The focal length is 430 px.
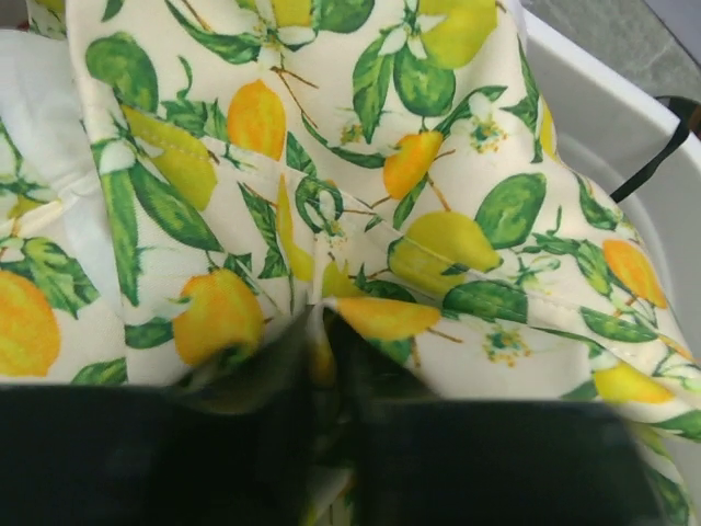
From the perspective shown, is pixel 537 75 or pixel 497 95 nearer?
pixel 497 95

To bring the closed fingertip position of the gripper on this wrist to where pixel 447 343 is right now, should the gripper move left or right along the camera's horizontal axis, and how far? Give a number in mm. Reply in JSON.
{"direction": "right", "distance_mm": 28}

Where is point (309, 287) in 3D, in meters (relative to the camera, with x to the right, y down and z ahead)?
(-0.012, 0.007, 0.129)

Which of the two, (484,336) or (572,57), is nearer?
(484,336)

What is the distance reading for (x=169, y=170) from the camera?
4.38 inches

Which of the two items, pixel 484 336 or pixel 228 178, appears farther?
pixel 228 178

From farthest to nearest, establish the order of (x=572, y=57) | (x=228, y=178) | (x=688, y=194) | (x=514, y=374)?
(x=688, y=194) → (x=572, y=57) → (x=228, y=178) → (x=514, y=374)

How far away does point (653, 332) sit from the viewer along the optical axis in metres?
0.111

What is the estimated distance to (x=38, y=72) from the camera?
0.367ft

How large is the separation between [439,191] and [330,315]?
50 millimetres

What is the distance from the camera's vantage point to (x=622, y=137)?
0.602 ft

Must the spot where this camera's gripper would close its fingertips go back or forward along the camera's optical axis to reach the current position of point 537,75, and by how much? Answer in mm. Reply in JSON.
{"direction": "forward", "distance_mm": 21}

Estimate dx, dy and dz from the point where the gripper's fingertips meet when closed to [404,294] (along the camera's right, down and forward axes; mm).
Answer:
(23, -9, -16)

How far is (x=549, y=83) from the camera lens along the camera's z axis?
0.172 metres

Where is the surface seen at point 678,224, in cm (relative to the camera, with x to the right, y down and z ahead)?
(15.1, -1.9, 19.5)

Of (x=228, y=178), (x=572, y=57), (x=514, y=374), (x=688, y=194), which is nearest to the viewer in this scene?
(x=514, y=374)

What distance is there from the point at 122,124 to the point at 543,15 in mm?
409

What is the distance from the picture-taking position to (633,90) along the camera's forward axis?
16.9 centimetres

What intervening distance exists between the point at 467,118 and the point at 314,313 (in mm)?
74

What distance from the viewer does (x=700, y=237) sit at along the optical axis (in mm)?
191

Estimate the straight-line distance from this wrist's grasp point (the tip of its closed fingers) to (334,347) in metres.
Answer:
0.036

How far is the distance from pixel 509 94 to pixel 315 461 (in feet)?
0.377

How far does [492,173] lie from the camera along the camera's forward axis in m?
0.124

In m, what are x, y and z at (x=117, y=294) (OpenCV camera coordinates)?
(-0.055, 0.007, 0.102)

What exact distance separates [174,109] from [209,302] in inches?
2.18

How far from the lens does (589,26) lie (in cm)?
40.0

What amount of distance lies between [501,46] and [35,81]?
0.130 m
